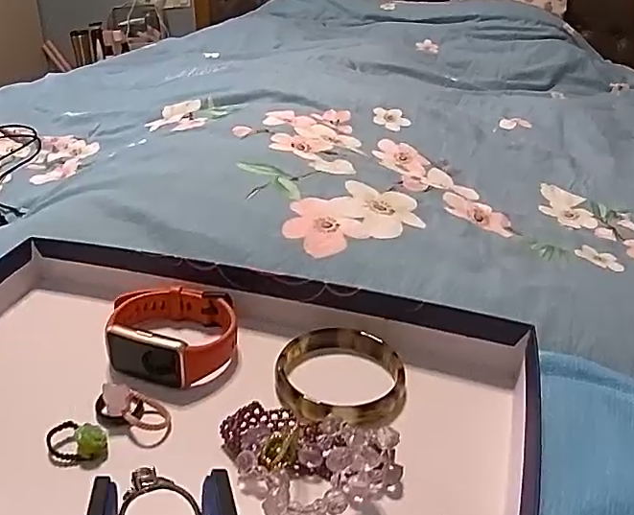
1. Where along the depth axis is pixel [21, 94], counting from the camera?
That's 117 cm.
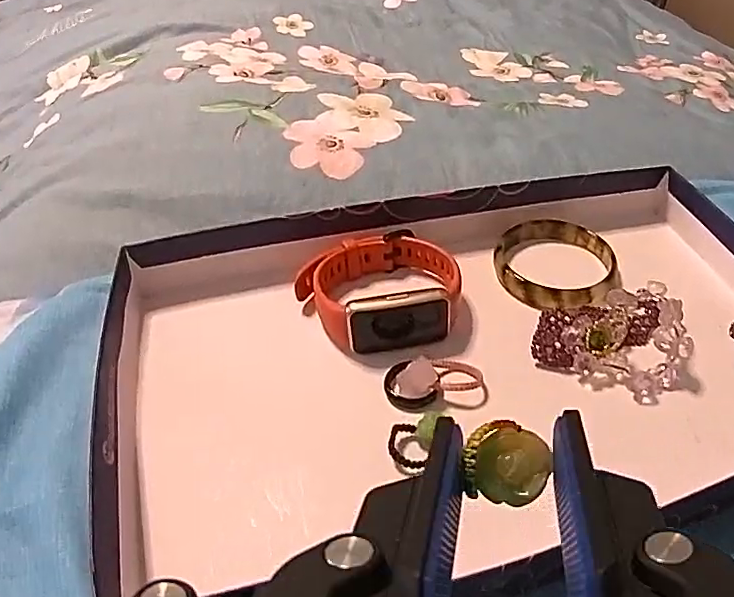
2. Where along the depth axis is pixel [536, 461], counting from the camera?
That's 12 cm.
